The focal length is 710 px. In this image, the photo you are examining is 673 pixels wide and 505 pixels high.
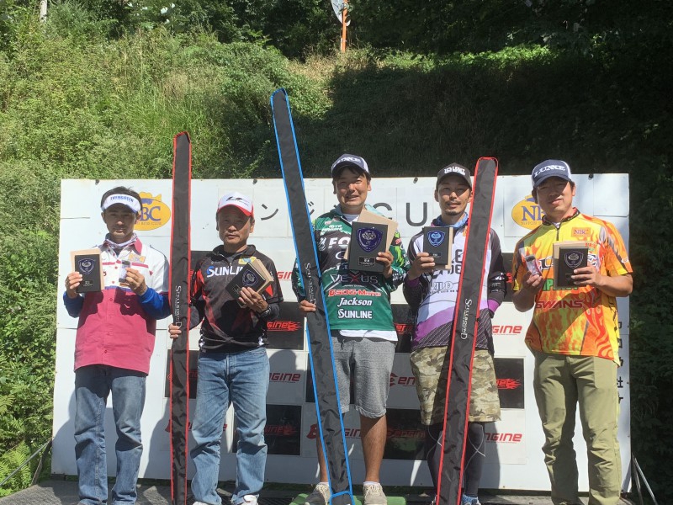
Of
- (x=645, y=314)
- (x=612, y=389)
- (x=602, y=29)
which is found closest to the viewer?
(x=612, y=389)

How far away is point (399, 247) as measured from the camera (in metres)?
3.80

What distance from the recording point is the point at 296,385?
14.9 ft

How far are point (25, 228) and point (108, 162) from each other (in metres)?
1.48

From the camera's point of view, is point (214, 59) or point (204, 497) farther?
point (214, 59)

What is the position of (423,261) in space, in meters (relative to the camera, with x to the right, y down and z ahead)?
(0.43, 0.04, 3.52)

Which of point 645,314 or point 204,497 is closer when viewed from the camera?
point 204,497

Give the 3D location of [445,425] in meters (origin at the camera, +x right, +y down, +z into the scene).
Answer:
(0.53, 0.83, 3.40)

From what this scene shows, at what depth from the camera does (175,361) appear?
12.1 ft

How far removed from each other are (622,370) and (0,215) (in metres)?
5.95

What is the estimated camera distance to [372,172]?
8250 mm

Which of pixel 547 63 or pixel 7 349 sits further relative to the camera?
pixel 547 63

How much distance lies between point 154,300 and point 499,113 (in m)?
6.53

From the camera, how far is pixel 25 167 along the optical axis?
7.95 meters

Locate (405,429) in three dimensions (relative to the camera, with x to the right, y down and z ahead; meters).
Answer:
(0.43, 1.11, 4.45)

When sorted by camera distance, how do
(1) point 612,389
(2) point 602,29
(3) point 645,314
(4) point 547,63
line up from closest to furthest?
(1) point 612,389 < (3) point 645,314 < (2) point 602,29 < (4) point 547,63

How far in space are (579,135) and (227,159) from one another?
4.14m

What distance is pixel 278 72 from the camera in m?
11.0

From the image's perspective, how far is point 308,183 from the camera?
4629 mm

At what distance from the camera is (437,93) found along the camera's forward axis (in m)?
10.2

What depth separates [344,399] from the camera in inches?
145

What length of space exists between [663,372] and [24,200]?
6172mm

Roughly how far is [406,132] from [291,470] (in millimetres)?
5679
